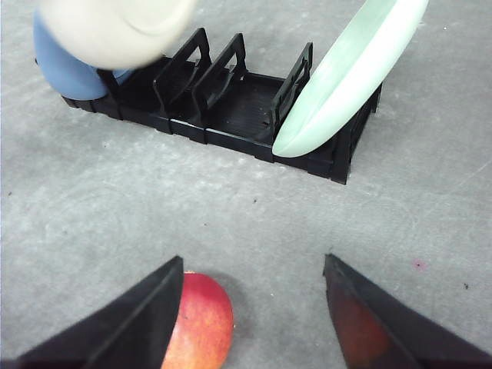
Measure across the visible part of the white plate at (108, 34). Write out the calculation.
Physical size ≈ 10.2 cm
Edges: (52, 34), (178, 34)
Size in the image = 178 − 52 = 126 px
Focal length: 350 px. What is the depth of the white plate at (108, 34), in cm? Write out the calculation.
Distance from the camera = focal length × physical size ÷ size in the image = 350 × 10.2 ÷ 126 = 28.3 cm
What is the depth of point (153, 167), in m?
0.404
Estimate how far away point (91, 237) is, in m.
0.361
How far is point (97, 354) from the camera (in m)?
0.069
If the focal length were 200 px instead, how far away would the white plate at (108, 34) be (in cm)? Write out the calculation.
Distance from the camera = focal length × physical size ÷ size in the image = 200 × 10.2 ÷ 126 = 16.2 cm
